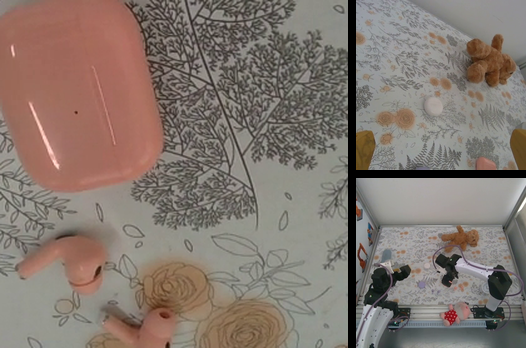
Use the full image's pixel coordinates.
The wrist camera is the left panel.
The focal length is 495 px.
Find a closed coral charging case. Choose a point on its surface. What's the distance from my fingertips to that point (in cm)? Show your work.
Where the fingertips would meet: at (167, 288), depth ≈ 9.4 cm
Closed coral charging case: at (75, 88), depth ≈ 13.7 cm
Ahead = object depth - fingertip depth = 13.7 - 9.4 = 4.3 cm
Right of the fingertips ≈ -2.5 cm
Down from the fingertips ≈ -4.0 cm
Distance = sqrt(ahead^2 + right^2 + down^2) = sqrt(4.3^2 + (-2.5)^2 + (-4.0)^2) = 6.4 cm
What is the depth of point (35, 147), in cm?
14.3
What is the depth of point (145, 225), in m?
0.182
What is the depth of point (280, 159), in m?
0.177
